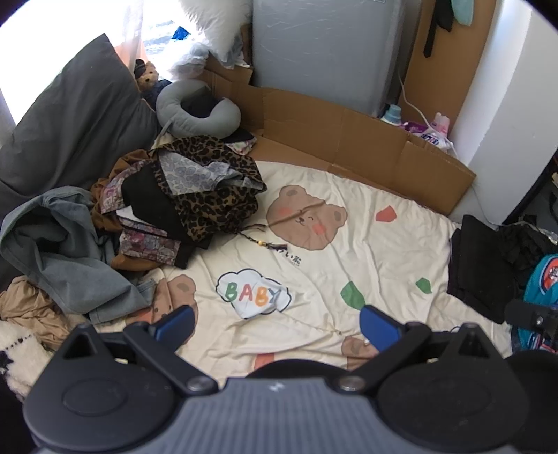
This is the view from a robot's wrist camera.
Which is closer: the dark pillow near <70, 122>, the grey neck pillow near <195, 112>? Tell me briefly.
Answer:
It's the dark pillow.
Distance of the cream bear-print blanket near <366, 251> from the lens? Tell me briefly.
Answer:
Somewhere near 65 cm.
Check if point <442, 268> is closer to camera than point <340, 165>.
Answer:
Yes.
